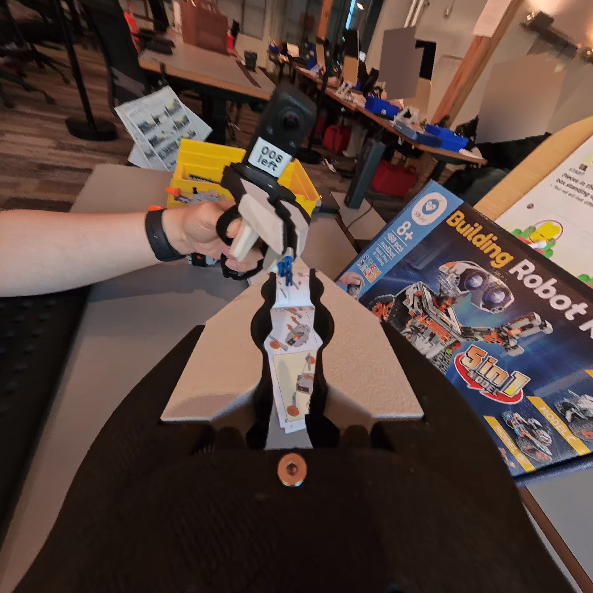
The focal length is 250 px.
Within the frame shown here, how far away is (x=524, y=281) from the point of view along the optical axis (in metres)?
0.249

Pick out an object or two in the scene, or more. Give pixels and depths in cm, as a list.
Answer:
- printed instruction sheet [295, 353]: 36.2 cm
- large toy robot kit box [481, 321]: 26.8 cm
- grey table [128, 337]: 32.3 cm

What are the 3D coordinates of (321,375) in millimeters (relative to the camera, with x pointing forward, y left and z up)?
(75, -7, -24)

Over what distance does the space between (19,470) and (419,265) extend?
46.0cm

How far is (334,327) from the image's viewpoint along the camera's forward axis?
93 mm

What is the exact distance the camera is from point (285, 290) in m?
0.424

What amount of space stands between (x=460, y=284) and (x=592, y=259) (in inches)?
5.17

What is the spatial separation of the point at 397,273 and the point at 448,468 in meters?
0.329

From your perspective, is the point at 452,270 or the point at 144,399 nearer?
the point at 144,399

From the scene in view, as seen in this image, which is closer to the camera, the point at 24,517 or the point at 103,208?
the point at 24,517

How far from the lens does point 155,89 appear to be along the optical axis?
1524 mm

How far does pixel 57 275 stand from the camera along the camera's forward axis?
0.967 feet

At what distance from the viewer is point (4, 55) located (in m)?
2.223

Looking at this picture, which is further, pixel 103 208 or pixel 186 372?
pixel 103 208

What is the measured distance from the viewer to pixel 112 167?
0.608 m

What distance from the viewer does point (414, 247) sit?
0.344 meters

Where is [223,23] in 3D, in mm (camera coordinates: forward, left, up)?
(2030, 594, 2229)

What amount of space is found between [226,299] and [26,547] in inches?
11.84
